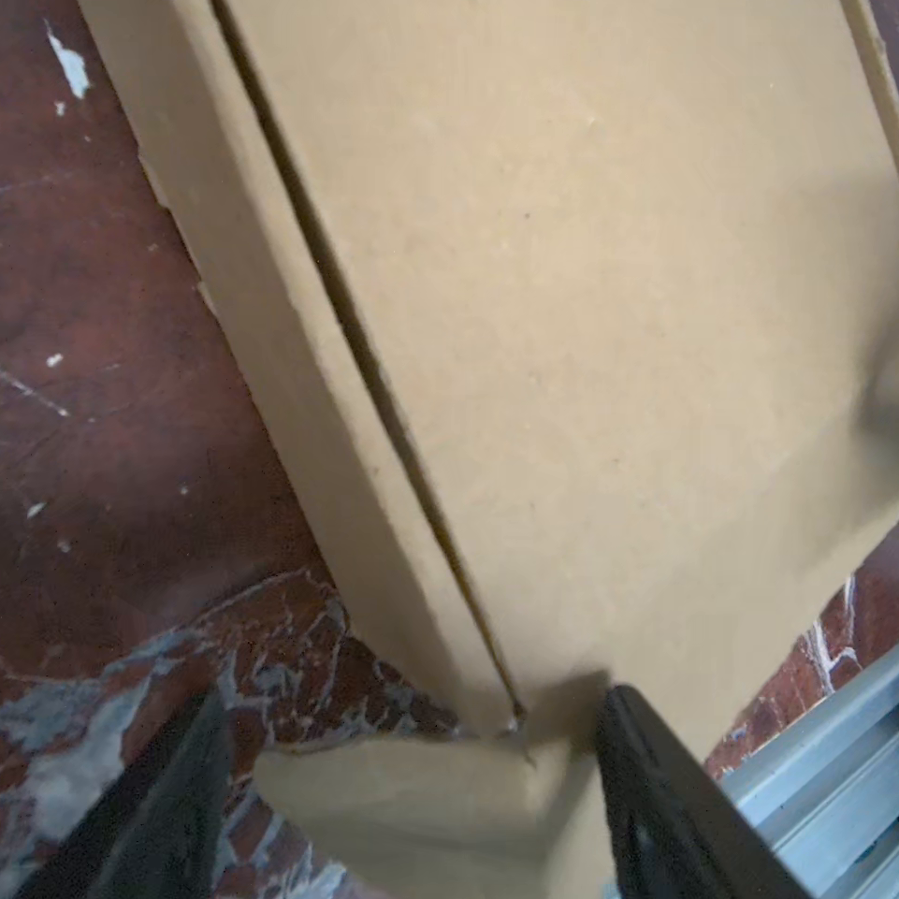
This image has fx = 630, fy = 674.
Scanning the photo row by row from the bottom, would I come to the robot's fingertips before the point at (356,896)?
No.

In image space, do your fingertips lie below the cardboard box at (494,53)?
Yes.

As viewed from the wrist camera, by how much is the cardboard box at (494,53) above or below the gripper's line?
8.4 cm up.

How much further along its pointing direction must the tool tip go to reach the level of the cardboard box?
About 4.7 cm.

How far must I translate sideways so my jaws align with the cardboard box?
1.3 cm to the right.

